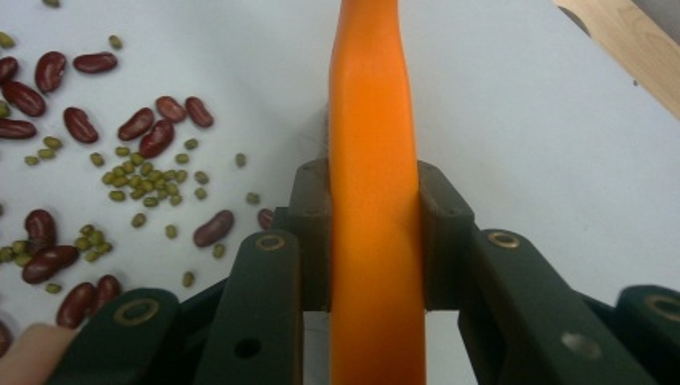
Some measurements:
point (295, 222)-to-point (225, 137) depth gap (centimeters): 7.5
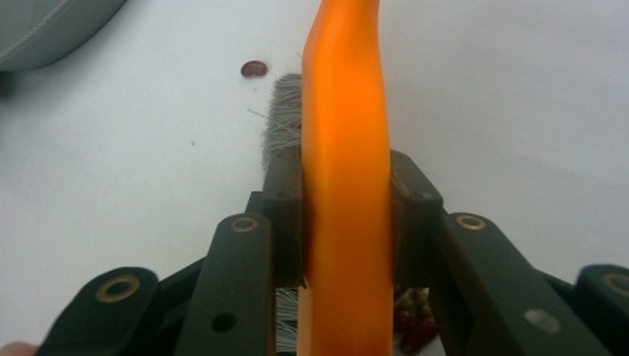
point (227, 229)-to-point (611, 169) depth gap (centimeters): 3.7
